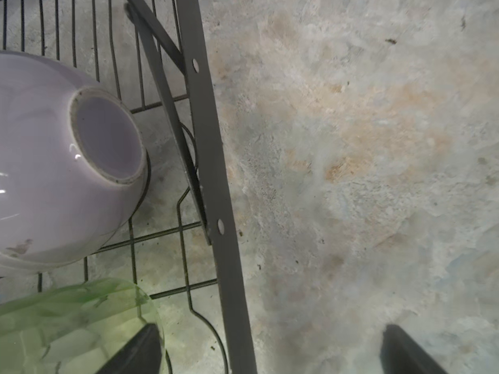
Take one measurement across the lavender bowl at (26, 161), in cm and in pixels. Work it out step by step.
Physical size ≈ 9.7 cm
Opposite edges: (25, 54), (25, 273)
Size in pixels = 273 - 54 = 219 px
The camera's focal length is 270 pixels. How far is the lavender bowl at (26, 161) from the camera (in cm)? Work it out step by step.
Distance = focal length * physical size / size in pixels = 270 * 9.7 / 219 = 12.0 cm
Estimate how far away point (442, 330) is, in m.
0.17
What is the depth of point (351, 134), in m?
0.20
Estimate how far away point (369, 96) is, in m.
0.20
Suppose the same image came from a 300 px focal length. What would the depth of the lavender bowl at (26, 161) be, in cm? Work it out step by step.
Distance = focal length * physical size / size in pixels = 300 * 9.7 / 219 = 13.3 cm
